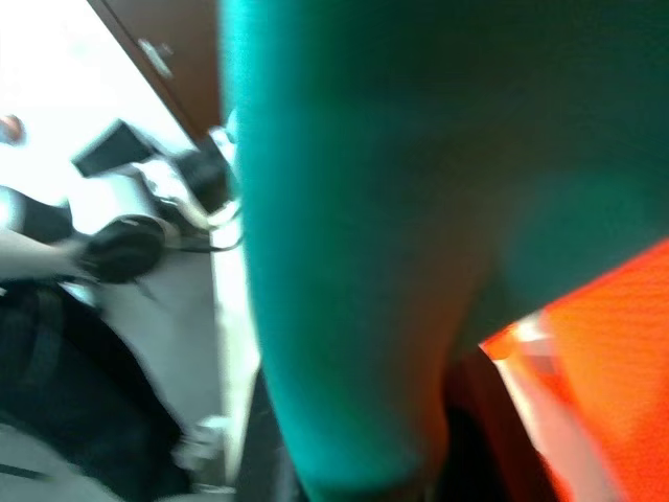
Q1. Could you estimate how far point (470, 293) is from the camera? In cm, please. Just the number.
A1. 6.1

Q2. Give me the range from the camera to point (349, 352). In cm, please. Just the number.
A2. 5.6

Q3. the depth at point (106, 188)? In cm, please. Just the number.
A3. 31.5

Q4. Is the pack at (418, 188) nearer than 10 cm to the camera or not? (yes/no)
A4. yes

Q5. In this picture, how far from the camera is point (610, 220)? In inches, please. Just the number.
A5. 2.5

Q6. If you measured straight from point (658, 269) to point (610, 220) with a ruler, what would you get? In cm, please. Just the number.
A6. 7.0

